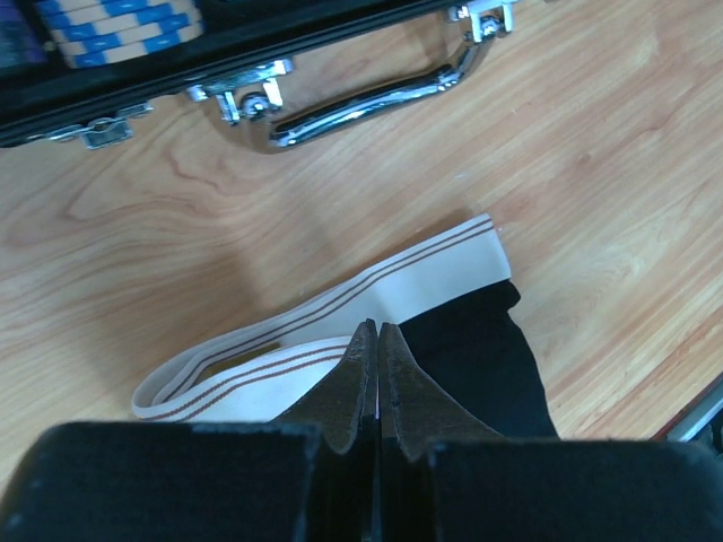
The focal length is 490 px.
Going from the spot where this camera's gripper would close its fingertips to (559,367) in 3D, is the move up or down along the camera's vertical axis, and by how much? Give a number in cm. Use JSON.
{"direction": "down", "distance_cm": 4.4}

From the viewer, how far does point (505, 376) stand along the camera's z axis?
0.925ft

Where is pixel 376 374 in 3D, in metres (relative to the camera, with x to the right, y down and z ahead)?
(0.003, 0.022, 0.103)

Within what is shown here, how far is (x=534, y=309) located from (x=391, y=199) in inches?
4.81

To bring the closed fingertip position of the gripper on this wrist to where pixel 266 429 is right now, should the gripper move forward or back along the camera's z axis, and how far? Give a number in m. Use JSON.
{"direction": "back", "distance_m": 0.115}

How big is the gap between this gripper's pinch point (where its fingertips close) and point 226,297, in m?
0.09

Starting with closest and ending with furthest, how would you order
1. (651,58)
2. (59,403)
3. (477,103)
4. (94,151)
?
(94,151), (59,403), (477,103), (651,58)

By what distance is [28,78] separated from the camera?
5.20 inches

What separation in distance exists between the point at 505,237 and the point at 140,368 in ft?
0.61

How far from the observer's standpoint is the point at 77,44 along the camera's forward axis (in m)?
0.13

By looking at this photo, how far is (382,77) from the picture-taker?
206 mm

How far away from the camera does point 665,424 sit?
1.290 feet

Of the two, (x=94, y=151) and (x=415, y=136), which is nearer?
(x=94, y=151)

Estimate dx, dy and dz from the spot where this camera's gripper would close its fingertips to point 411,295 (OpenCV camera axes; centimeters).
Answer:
(2.0, -0.7, 9.2)

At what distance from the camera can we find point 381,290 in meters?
0.23

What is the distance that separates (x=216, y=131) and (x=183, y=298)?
69mm

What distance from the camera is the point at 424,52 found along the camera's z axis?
0.21 metres

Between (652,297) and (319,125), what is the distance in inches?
10.58

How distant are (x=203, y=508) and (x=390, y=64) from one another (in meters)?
0.20

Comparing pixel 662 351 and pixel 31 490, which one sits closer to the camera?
pixel 31 490

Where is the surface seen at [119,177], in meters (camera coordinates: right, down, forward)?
(-0.088, -0.034, 0.180)

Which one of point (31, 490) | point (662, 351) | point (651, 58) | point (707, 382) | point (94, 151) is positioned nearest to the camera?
point (31, 490)

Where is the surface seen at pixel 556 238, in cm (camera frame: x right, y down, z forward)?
(11.2, -1.8, 27.5)

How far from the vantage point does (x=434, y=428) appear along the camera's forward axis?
0.242ft

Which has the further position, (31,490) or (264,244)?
(264,244)

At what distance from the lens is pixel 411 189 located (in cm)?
22.9

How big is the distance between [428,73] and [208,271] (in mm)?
124
